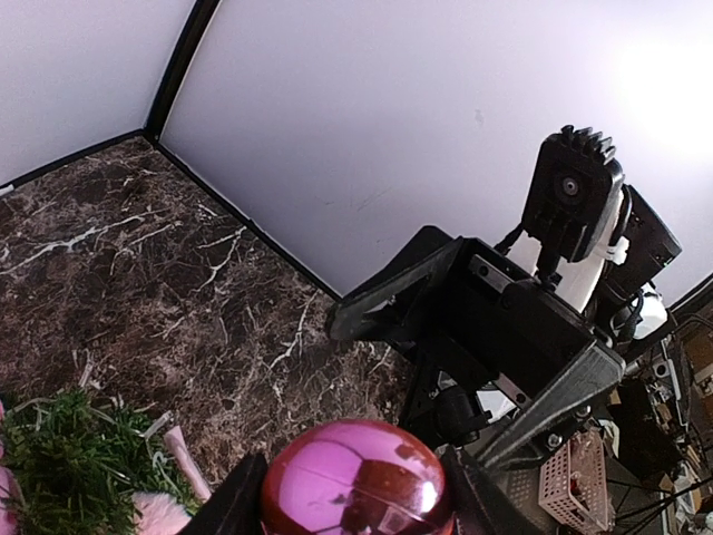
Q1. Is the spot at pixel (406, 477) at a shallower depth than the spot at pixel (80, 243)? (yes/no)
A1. Yes.

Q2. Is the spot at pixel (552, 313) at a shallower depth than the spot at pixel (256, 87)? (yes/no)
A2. Yes.

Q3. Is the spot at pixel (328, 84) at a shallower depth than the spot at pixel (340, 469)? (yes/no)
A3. No.

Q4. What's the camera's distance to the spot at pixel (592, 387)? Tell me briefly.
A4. 12.5 cm or so.

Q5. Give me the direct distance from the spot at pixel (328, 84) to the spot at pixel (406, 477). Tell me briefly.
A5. Just about 60.9 cm.

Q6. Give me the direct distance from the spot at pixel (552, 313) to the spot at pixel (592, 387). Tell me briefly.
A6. Just about 4.4 cm.

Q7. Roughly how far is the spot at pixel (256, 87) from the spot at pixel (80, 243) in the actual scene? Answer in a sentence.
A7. They're about 39.5 cm apart.

